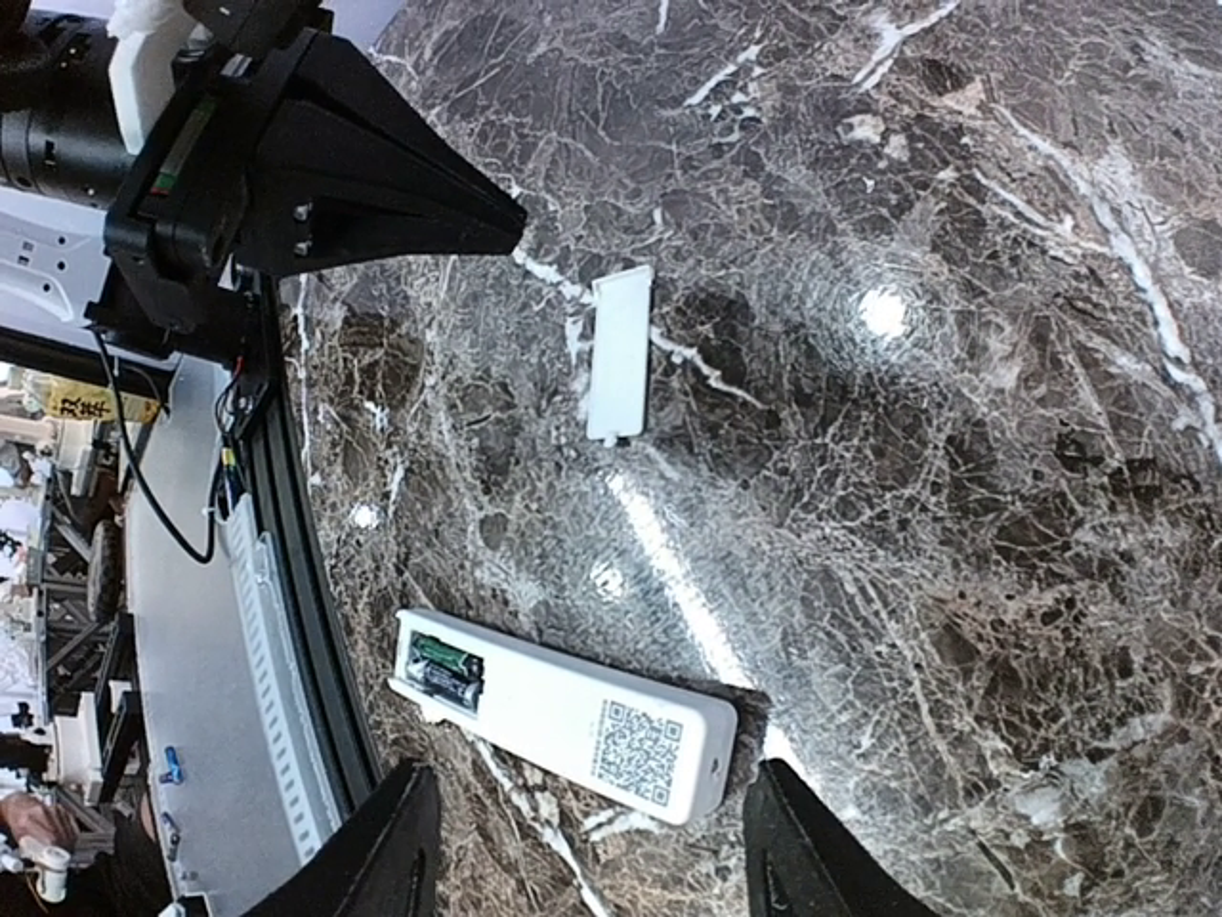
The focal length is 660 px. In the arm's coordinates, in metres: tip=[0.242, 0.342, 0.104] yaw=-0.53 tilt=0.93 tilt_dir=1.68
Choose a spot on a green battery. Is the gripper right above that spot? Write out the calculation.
Green battery: pixel (464, 663)
Spot straight below the gripper: (810, 715)
Offset right in the picture ≈ -0.122 m
Offset up in the picture ≈ 0.012 m
Picture right, in the arm's axes = (cos(yaw), sin(yaw)) = (cos(-0.53), sin(-0.53)) = (0.863, -0.506)
Picture up, in the arm's axes = (-sin(yaw), cos(yaw)) = (0.506, 0.863)
Move = offset right * picture right + offset up * picture up = -0.122 * (0.863, -0.506) + 0.012 * (0.506, 0.863) = (-0.099, 0.072) m
New position = tip + move = (0.242, 0.342) + (-0.099, 0.072) = (0.143, 0.414) m
Distance to move = sqrt((-0.099)^2 + 0.072^2) = 0.122 m
Lined up (within 0.02 m)? 0.122 >= 0.02, so no
